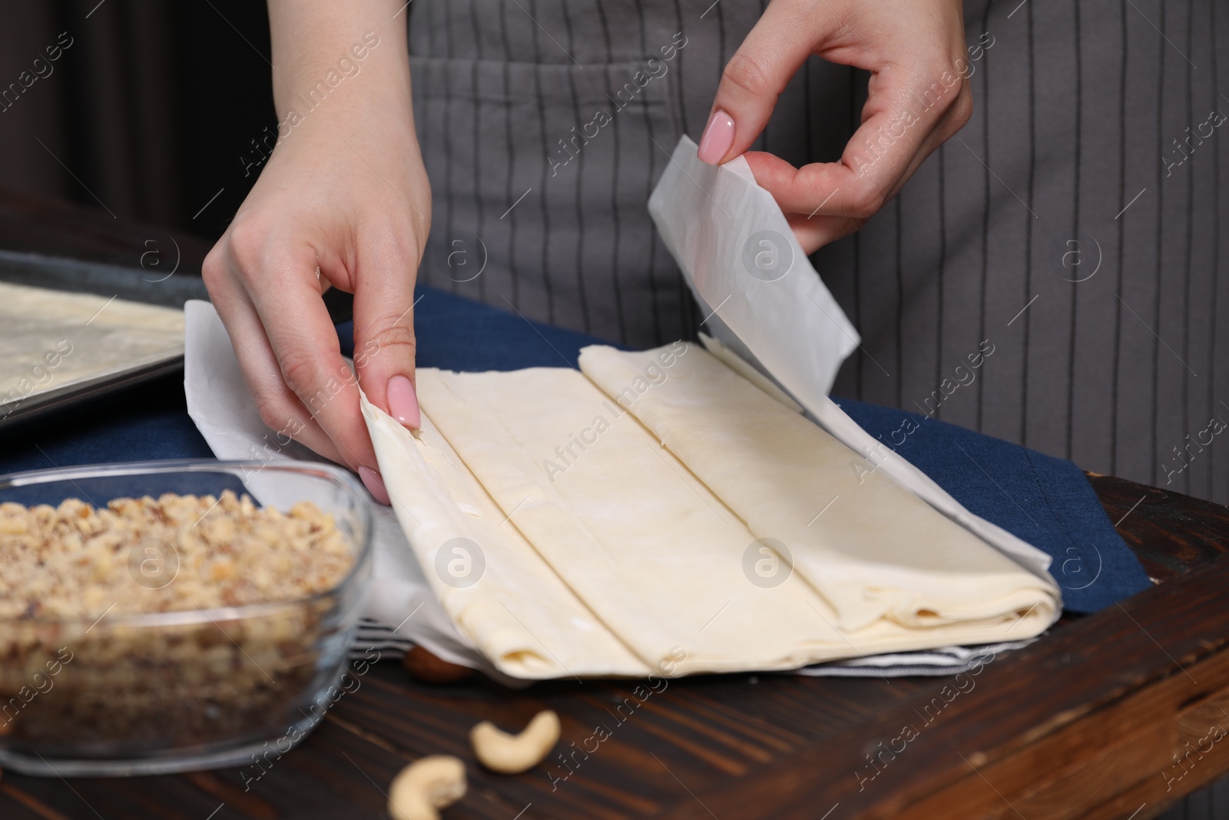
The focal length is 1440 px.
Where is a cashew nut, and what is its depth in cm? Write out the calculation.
Location: (515, 745)
Edge pixels: (475, 752), (558, 734)
Span in pixels = √((558 − 475)² + (752 − 734)²) = 85 px
Physical span ≈ 2.7 cm
Distance from the camera = focal length × physical span ÷ span in pixels = 1440 × 2.7 ÷ 85 = 45.7 cm
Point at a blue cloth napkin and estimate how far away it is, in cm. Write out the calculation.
Location: (934, 448)
Edge pixels: (344, 325), (1143, 571)
Span in pixels = √((1143 − 344)² + (571 − 325)²) = 836 px
Physical span ≈ 37.6 cm
Distance from the camera = focal length × physical span ÷ span in pixels = 1440 × 37.6 ÷ 836 = 64.8 cm
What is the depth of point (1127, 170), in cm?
84.4
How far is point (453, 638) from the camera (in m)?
0.502
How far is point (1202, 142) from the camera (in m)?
0.853
